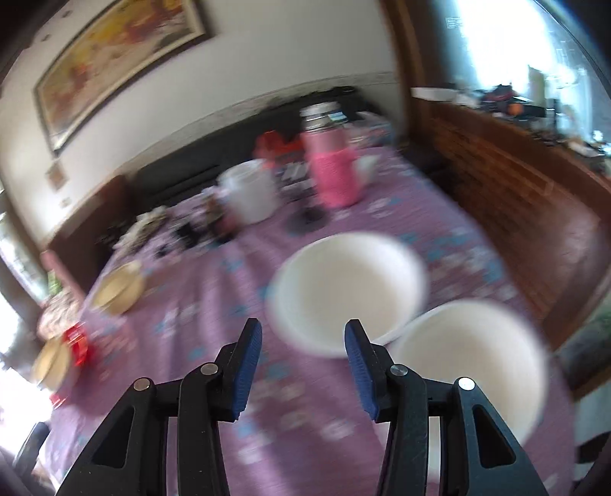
Prompt: Tell me how far into the scene the spot at pixel (294, 356) sits, measured from the camera.
Response: 24.1 centimetres.

Prompt: how much further is the spot at pixel (136, 196) than the spot at pixel (407, 397) from the cam
Response: 135.0 centimetres.

Prompt: which one is more distant the spot at pixel (289, 72) or the spot at pixel (118, 255)
Response: The spot at pixel (289, 72).

